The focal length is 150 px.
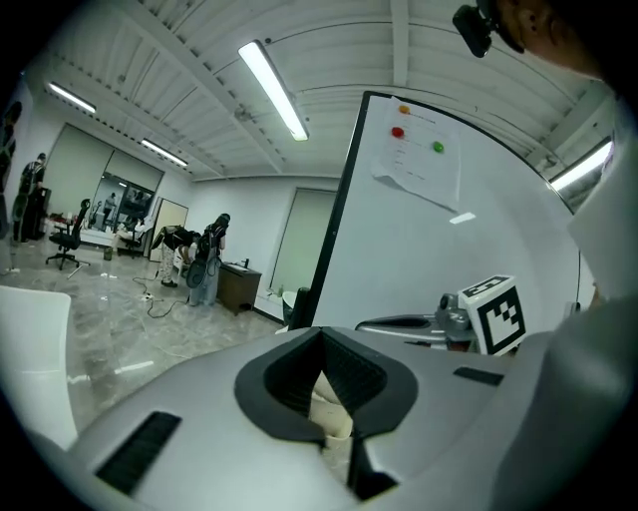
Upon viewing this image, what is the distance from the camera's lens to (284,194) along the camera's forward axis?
9.761ft

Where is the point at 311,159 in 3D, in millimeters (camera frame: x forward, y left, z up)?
(2484, 149, 1750)

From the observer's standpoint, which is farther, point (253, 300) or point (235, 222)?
point (235, 222)

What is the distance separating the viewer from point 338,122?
1.545m

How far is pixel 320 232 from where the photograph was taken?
274.5 cm

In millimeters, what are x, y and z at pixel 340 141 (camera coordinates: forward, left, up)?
(1889, -303, 1663)

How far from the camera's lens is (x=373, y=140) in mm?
290

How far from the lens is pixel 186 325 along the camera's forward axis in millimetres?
1499

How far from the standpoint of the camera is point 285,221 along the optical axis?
289.8cm

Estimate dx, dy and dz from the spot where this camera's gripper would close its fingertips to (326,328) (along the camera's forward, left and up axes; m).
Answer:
(-0.009, 0.003, 0.000)

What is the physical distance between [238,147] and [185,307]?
305.4 cm

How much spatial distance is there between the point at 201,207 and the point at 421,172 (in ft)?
16.393

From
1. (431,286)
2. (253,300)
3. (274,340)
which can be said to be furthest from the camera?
(253,300)

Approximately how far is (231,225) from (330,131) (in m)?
2.818

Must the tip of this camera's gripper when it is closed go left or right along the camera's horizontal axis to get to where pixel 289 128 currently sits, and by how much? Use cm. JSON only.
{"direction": "left", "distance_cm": 35.7}

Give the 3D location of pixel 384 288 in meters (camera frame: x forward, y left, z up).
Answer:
(0.259, -0.118, -0.062)

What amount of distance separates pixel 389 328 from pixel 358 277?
0.401ft

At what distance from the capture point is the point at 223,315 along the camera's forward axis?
2.163 meters

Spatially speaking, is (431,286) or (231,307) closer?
(431,286)

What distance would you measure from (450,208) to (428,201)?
54mm

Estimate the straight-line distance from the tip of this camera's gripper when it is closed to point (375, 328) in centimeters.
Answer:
8.3

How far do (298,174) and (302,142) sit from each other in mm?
732

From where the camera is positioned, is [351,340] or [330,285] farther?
[330,285]

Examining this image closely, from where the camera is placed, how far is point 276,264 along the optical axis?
112.87 inches

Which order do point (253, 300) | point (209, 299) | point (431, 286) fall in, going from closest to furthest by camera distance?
point (431, 286) → point (209, 299) → point (253, 300)

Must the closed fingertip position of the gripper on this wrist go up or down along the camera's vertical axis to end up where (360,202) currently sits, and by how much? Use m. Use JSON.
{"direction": "up", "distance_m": 0.157}

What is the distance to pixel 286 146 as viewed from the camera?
87.56 inches
